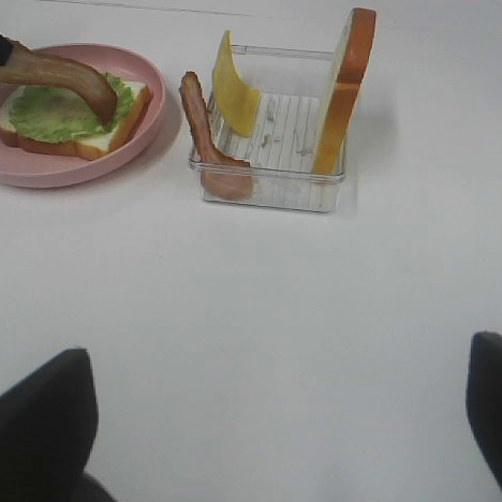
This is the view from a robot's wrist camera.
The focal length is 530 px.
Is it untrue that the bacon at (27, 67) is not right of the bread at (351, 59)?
no
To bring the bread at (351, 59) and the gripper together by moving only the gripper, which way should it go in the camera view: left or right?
right
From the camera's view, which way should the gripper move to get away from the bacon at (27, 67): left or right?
right
